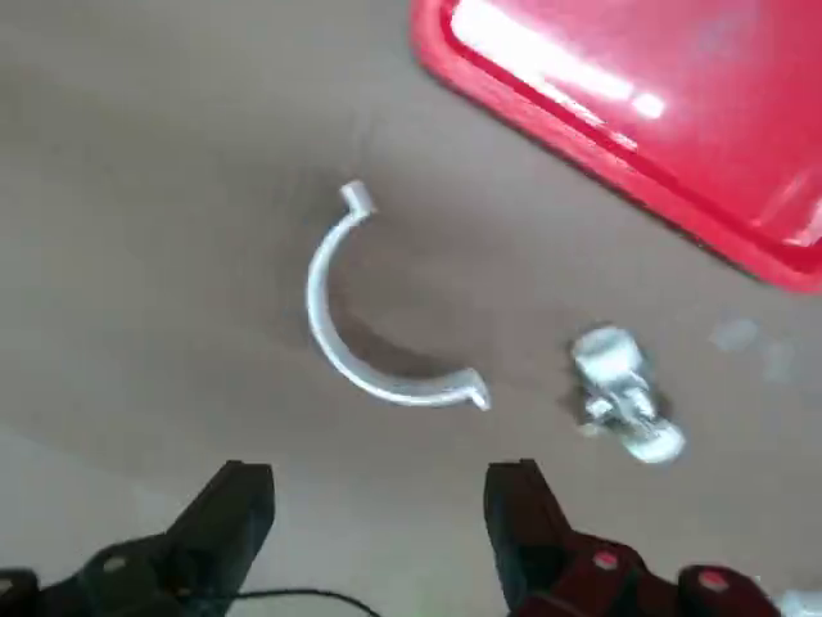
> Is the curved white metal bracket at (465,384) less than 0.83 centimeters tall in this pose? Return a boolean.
False
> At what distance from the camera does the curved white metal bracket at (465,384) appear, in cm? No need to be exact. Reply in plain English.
From the viewpoint of this photo, the curved white metal bracket at (465,384) is 40 centimeters away.
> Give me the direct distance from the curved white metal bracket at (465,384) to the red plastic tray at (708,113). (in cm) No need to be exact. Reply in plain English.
The Euclidean distance from the curved white metal bracket at (465,384) to the red plastic tray at (708,113) measures 25 centimeters.
